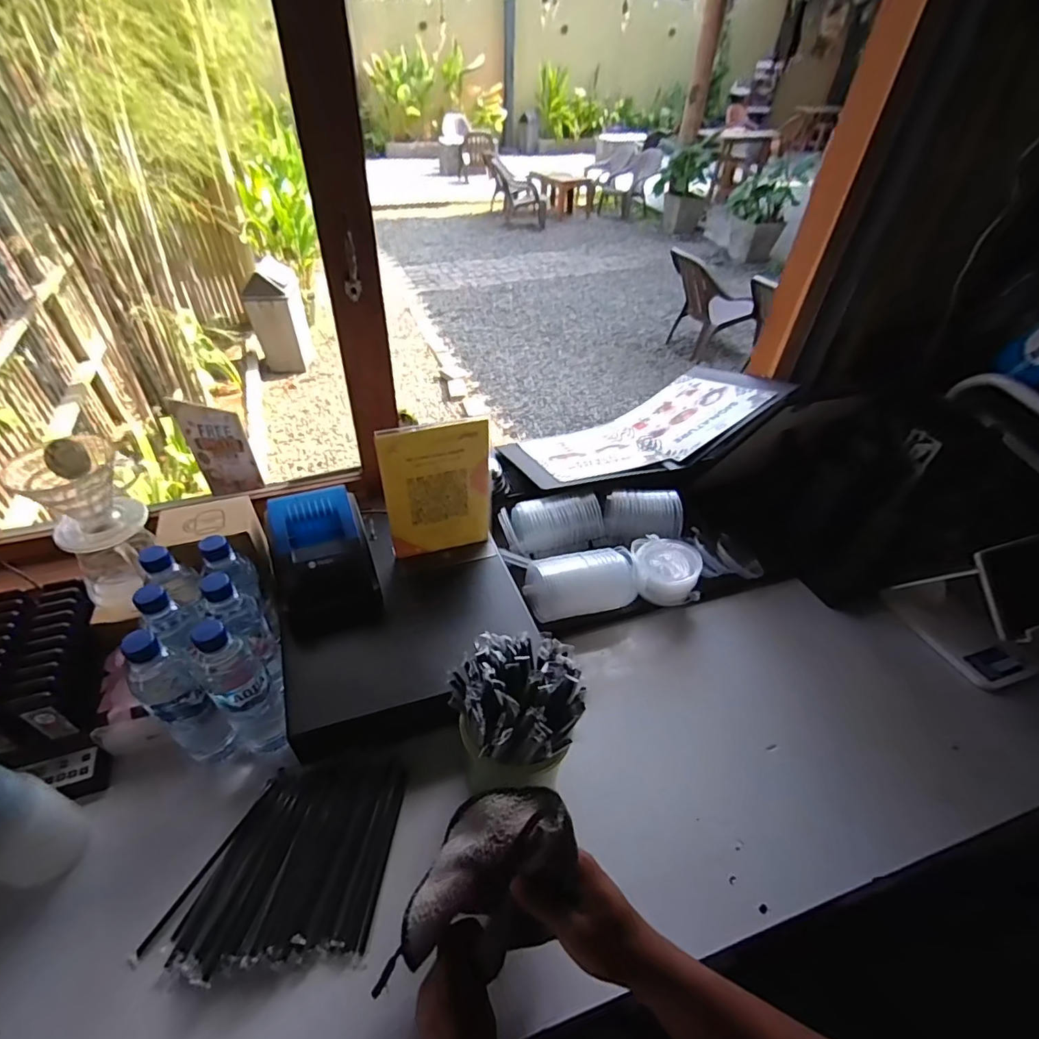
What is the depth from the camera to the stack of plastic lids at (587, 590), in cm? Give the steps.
Edges: (523, 596), (636, 574)
Real size across the view ~ 18.0 cm
Apparent size = sqrt((636 - 523)**2 + (596 - 574)**2) = 115 px
Focal length ~ 520 px
Depth = focal length * real size / apparent size = 520 * 18.0 / 115 = 81.4 cm
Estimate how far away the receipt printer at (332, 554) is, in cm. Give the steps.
Edges: (305, 491), (340, 631)
Real size across the view ~ 19.7 cm
Apparent size = sqrt((340 - 305)**2 + (631 - 491)**2) = 144 px
Depth = focal length * real size / apparent size = 520 * 19.7 / 144 = 71.1 cm
